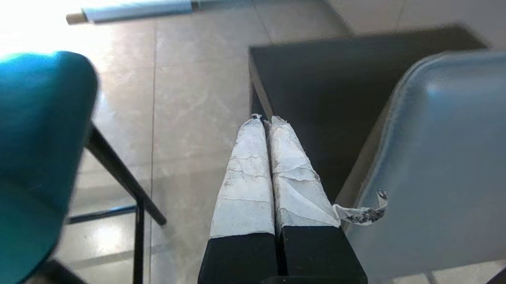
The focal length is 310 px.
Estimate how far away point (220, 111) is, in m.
1.324
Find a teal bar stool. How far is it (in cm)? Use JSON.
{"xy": [14, 130], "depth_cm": 35.9}
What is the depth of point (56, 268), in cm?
40.4
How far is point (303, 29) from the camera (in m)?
1.761
